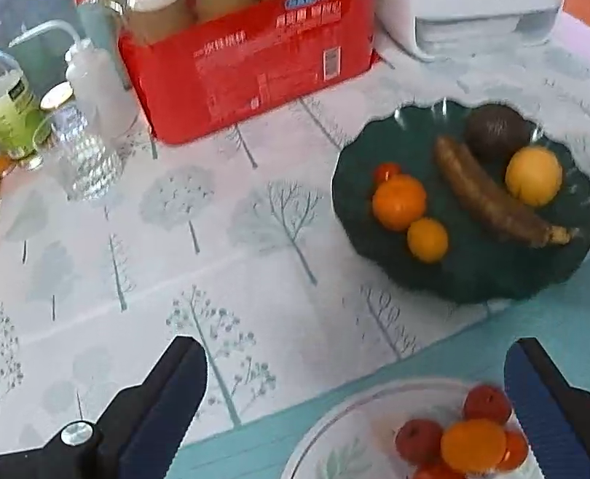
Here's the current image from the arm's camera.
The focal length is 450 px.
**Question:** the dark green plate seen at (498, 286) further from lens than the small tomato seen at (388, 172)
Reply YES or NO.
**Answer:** NO

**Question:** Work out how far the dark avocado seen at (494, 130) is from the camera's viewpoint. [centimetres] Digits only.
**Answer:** 37.0

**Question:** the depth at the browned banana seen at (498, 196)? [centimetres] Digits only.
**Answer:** 34.0

